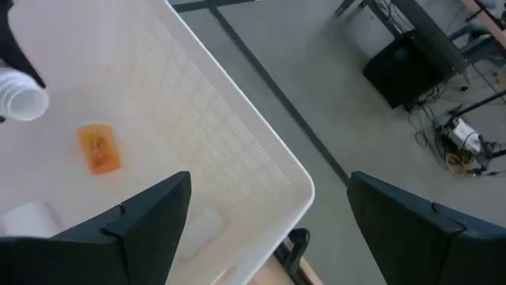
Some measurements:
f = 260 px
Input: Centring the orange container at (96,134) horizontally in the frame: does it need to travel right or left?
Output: right
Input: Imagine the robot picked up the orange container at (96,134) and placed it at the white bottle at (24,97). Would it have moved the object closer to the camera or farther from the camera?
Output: closer
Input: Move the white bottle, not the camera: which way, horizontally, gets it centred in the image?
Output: right
